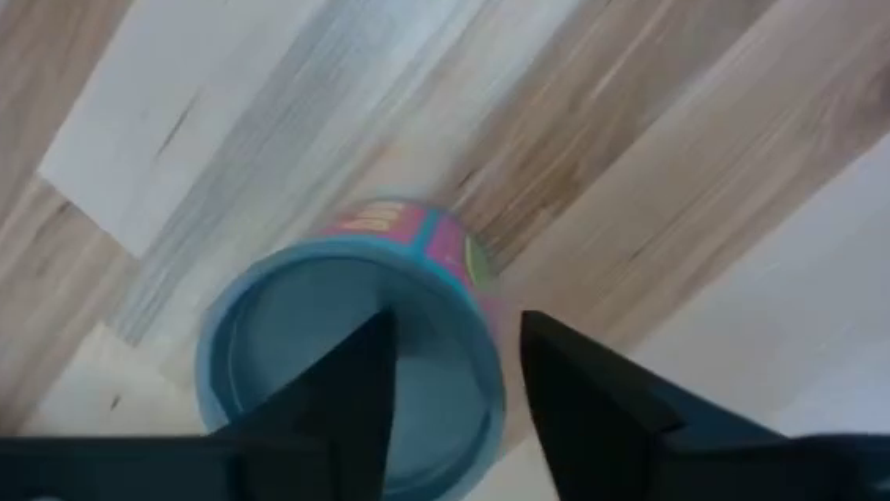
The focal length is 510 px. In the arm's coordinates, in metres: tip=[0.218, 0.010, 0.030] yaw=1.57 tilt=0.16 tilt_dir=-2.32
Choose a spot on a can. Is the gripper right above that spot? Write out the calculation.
Can: at (396, 257)
Spot straight below the gripper: (453, 334)
Gap right in the picture ≈ -0.011 m
Gap up in the picture ≈ 0.020 m
Picture right, in the arm's axes = (cos(yaw), sin(yaw)) = (cos(1.57), sin(1.57)) = (0.001, 1.000)
Picture up, in the arm's axes = (-sin(yaw), cos(yaw)) = (-1.000, 0.001)
Move = gap right × picture right + gap up × picture up = -0.011 × (0.001, 1.000) + 0.020 × (-1.000, 0.001) = (-0.020, -0.011) m
Goal = tip + move = (0.218, 0.010) + (-0.020, -0.011) = (0.198, -0.001) m
Length of the move = √((-0.020)² + (-0.011)²) = 0.023 m
Lined up (within 0.02 m)? 0.023 ≥ 0.02, so no
